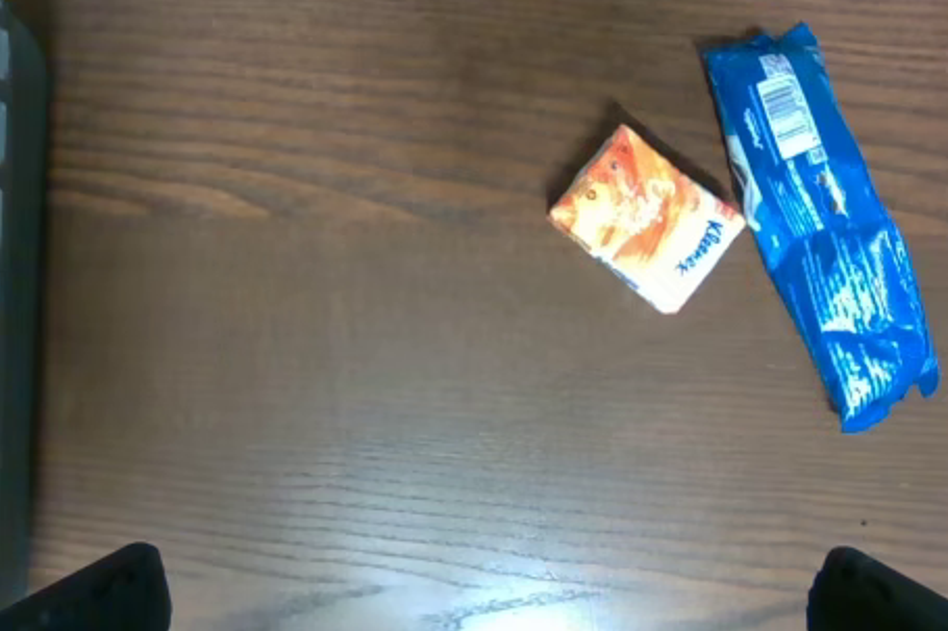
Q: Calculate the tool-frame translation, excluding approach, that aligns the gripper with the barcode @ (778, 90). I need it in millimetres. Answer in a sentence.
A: 129 mm right and 43 mm up should do it.
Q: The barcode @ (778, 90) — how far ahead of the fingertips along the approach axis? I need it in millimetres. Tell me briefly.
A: Close to 244 mm.
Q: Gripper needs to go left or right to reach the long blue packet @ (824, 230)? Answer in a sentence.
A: Pretty sure it's right.
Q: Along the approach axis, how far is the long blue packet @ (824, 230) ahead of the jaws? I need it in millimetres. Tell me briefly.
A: Still 223 mm.
